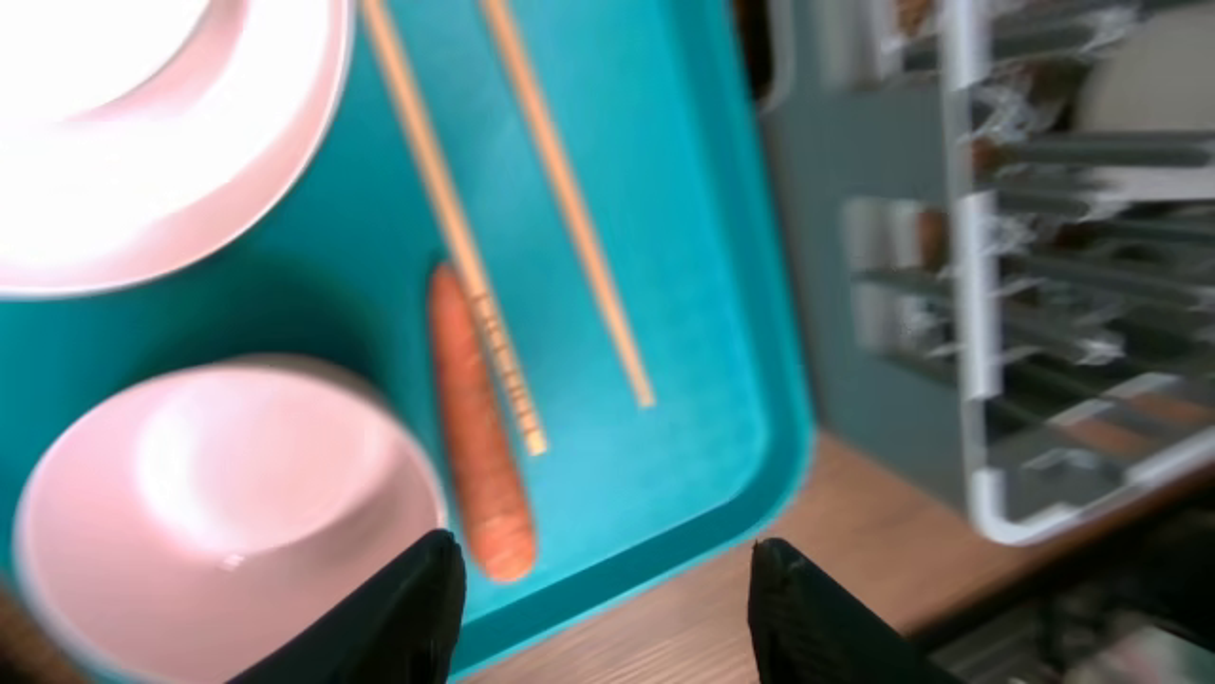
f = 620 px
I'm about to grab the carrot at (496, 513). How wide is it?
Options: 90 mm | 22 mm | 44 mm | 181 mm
22 mm
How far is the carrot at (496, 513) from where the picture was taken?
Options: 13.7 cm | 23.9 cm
23.9 cm
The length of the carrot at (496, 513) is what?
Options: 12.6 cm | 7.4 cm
12.6 cm
